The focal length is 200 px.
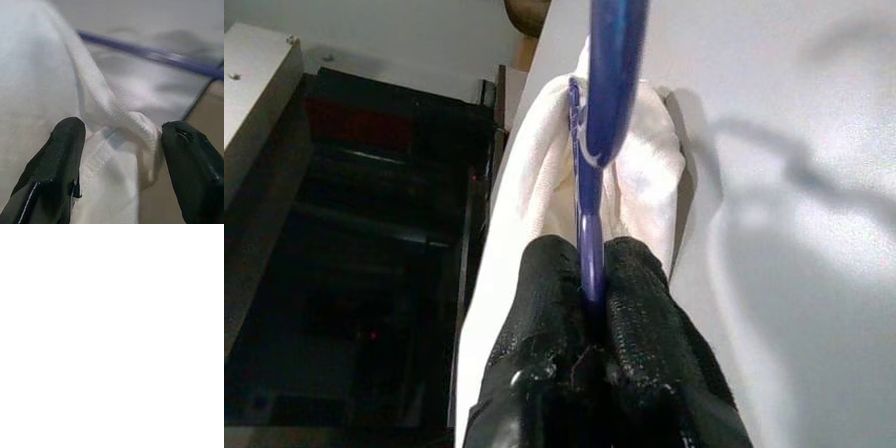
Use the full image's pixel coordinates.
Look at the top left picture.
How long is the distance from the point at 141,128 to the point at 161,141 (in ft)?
0.037

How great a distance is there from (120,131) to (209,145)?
5.1 centimetres

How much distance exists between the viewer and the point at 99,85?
114 mm

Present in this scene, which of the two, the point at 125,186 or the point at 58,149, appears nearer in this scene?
the point at 58,149

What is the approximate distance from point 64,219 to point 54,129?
0.036 m

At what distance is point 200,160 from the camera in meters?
0.068

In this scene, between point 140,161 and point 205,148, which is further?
point 140,161

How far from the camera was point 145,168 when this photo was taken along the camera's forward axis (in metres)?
0.097

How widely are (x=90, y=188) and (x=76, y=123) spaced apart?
0.040 metres

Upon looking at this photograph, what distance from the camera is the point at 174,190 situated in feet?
0.281

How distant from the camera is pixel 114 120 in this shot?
4.09 inches

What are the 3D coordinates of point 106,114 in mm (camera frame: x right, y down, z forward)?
(-3, 1, 108)

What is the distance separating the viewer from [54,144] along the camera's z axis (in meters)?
0.074

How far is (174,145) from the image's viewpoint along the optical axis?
85mm

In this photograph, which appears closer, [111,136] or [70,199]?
[70,199]

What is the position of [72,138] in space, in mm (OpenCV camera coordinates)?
(-16, 11, 79)

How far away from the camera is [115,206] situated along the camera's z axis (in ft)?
0.320

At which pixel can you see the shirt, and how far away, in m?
[110, 116], 0.105 m
